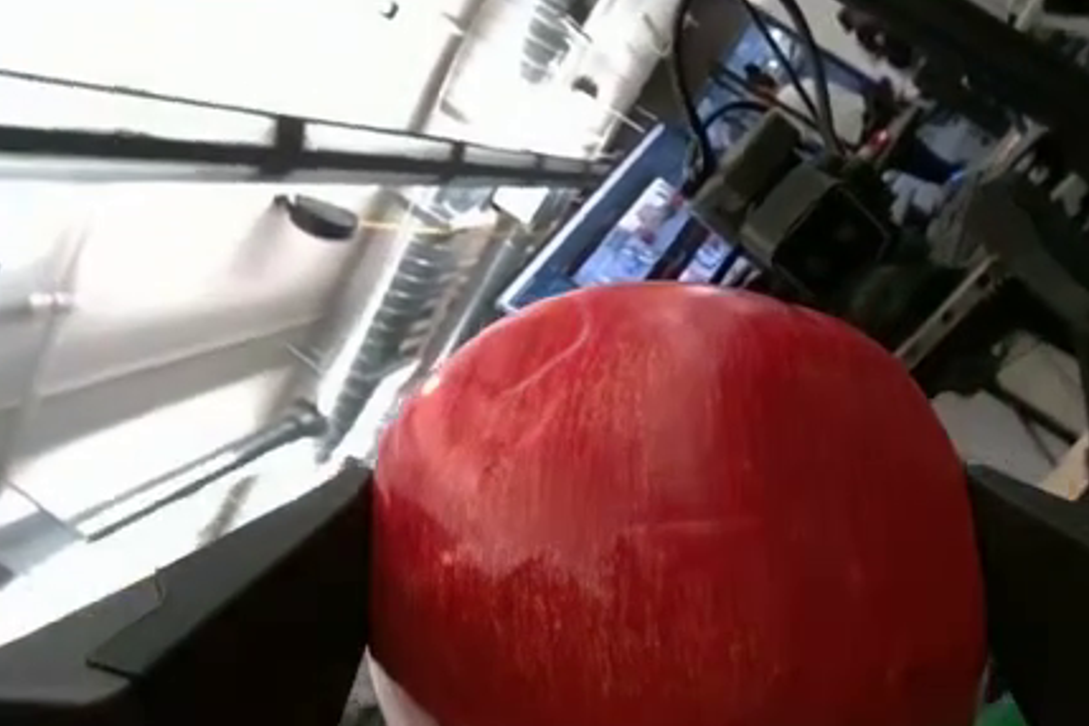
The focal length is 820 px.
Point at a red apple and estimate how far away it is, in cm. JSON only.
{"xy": [676, 554], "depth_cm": 7.9}
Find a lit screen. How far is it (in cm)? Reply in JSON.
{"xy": [640, 211], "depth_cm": 168.6}
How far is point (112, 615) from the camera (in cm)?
6.4
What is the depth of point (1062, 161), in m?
0.331
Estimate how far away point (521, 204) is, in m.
5.162
